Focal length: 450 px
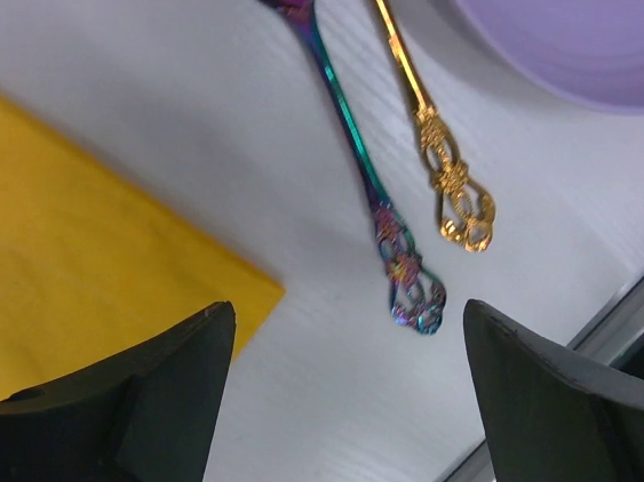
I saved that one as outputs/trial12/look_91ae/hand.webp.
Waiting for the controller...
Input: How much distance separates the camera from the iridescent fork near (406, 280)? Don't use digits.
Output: nineteen centimetres
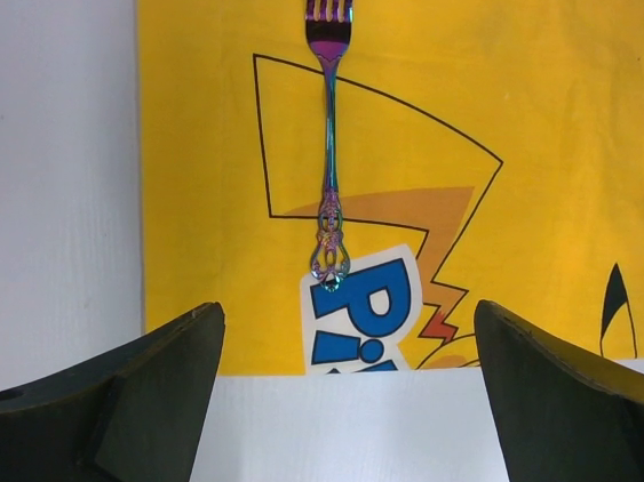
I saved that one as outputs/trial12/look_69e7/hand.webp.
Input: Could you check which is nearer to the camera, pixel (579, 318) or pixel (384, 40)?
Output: pixel (384, 40)
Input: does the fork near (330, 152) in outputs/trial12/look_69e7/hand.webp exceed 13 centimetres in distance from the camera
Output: yes
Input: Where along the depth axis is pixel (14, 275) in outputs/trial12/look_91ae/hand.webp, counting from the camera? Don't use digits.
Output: sixteen centimetres
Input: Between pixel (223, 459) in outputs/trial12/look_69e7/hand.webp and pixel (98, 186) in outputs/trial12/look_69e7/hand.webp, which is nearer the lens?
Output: pixel (98, 186) in outputs/trial12/look_69e7/hand.webp
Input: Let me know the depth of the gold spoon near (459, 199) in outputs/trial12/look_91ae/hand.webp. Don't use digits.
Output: eighteen centimetres
